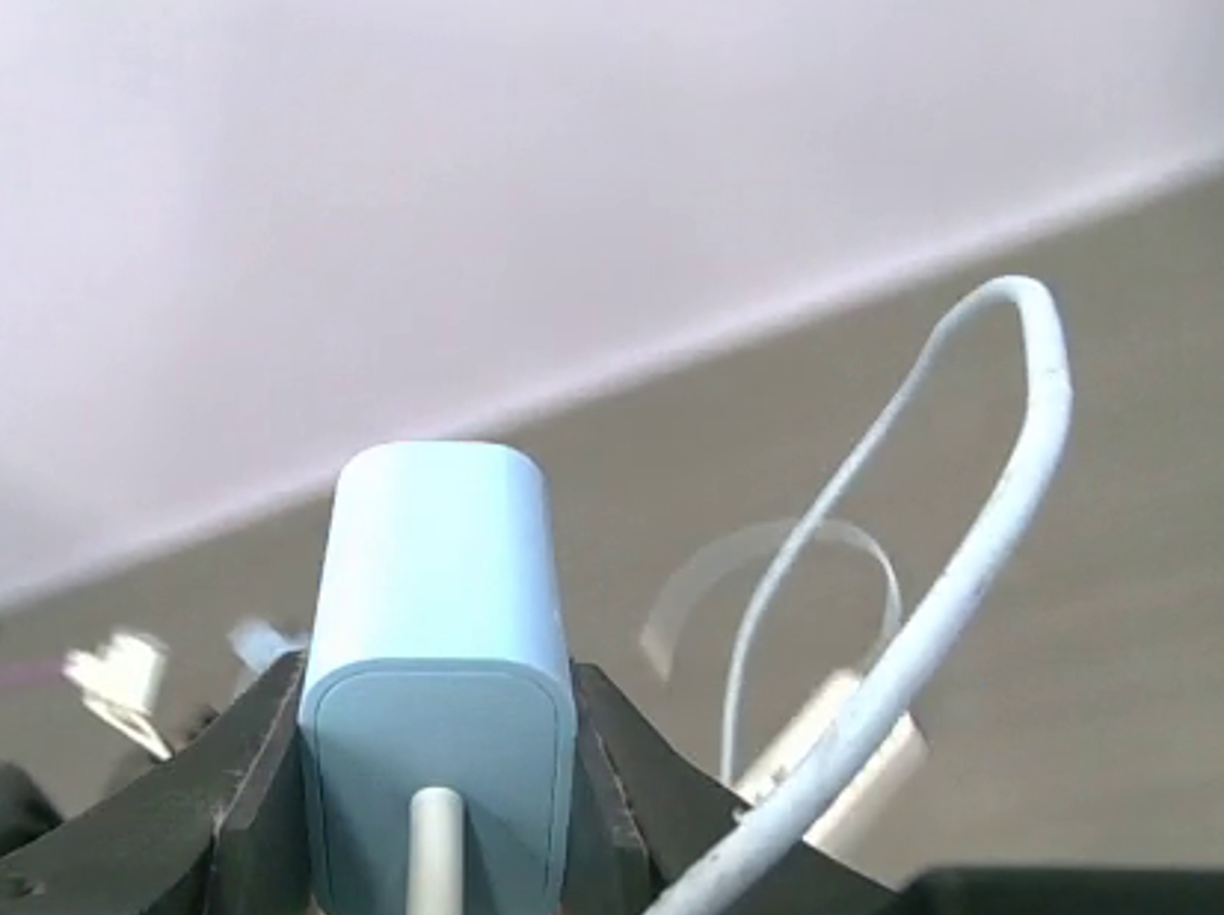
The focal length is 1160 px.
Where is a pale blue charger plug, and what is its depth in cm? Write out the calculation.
Pixel: (437, 685)
Edge pixels: (306, 689), (570, 689)
Size in the image = 570 - 306 = 264 px
Physical size ≈ 2.6 cm
Depth = focal length × physical size / size in the image = 1160 × 2.6 / 264 = 11.4 cm
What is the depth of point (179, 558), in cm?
97.9
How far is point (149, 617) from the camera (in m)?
0.960
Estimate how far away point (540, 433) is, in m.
0.844
